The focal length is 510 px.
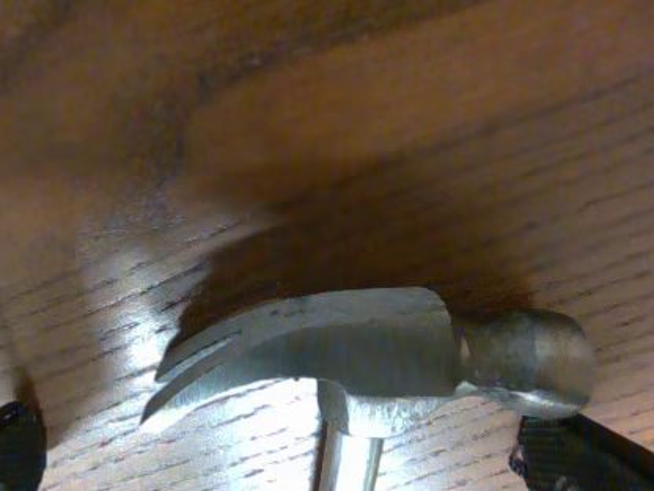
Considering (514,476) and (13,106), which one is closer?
(13,106)

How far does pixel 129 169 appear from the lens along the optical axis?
73 millimetres

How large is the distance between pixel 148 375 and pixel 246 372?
25 millimetres

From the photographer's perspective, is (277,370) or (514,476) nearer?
(277,370)

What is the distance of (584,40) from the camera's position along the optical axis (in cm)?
7.3

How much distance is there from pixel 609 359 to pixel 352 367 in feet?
0.16

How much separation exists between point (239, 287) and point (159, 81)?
0.03 m

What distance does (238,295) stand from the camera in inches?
3.26

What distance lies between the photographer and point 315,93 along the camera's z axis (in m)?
0.07

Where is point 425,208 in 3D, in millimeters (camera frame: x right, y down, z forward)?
(15, -6, 80)

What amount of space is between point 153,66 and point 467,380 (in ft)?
0.20

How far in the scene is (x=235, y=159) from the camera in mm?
75

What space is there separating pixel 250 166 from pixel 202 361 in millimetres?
30

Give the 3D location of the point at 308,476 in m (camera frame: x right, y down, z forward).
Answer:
(-0.004, 0.045, 0.099)

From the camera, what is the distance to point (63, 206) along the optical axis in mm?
75

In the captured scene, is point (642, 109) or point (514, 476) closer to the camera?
point (642, 109)

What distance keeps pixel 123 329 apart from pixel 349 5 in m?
0.06

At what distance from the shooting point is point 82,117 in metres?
0.07

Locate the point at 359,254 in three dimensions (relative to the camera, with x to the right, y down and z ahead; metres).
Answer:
(0.005, 0.001, 0.082)

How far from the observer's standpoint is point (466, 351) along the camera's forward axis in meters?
0.07

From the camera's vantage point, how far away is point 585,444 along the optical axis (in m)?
0.08
